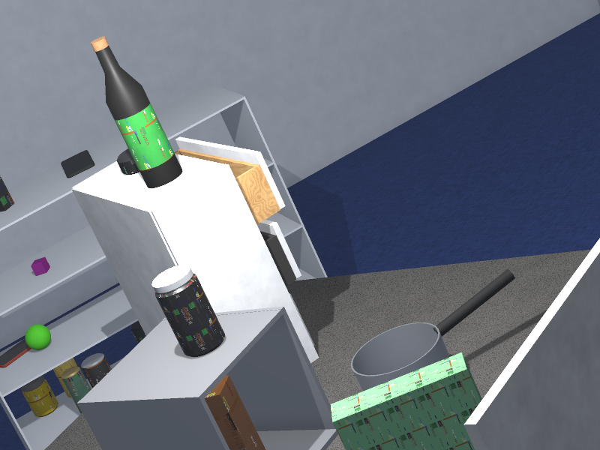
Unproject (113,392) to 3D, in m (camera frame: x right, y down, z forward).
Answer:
(-0.319, 0.287, 2.752)

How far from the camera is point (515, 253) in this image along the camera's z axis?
4.910m

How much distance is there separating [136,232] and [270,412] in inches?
17.90

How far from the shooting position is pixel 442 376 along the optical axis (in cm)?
254.2

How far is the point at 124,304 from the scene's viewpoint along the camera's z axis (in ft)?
13.815

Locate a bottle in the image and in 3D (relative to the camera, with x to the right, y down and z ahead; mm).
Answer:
(136,121), at (-308, -196, 3036)

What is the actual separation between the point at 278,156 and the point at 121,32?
31.50 inches

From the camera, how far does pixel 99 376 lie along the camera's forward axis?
13.536 feet

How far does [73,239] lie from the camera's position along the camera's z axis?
423.7 centimetres

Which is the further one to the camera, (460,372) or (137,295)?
(137,295)

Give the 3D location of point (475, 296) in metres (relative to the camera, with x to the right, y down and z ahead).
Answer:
(0.315, 0.128, 2.871)

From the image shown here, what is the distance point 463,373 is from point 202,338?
1.525ft

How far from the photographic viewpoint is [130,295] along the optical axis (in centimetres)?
337.9

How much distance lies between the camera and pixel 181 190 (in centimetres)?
300.3

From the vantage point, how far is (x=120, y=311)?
164.28 inches

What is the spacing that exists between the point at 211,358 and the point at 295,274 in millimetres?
484

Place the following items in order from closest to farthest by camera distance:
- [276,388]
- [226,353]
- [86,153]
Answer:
[226,353] → [276,388] → [86,153]

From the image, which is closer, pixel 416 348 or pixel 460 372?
pixel 460 372
